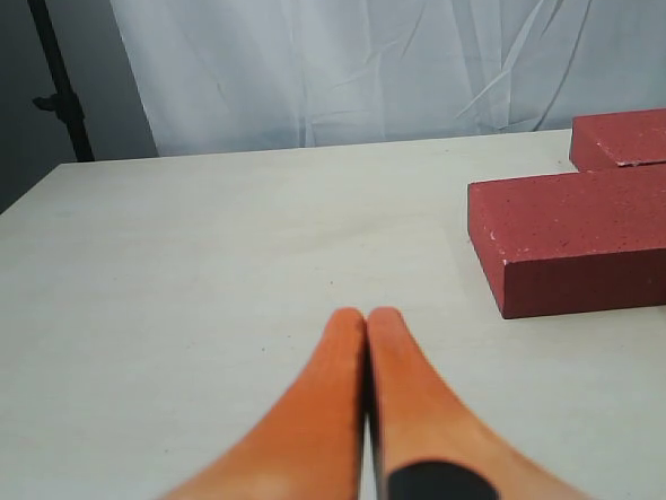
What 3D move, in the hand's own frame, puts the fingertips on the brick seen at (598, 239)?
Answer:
164 mm right, 88 mm down, 254 mm forward
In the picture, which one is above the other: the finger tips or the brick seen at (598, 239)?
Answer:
The brick seen at (598, 239)
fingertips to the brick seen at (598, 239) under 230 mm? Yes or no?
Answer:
No
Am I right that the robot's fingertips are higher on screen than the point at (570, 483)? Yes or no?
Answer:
Yes
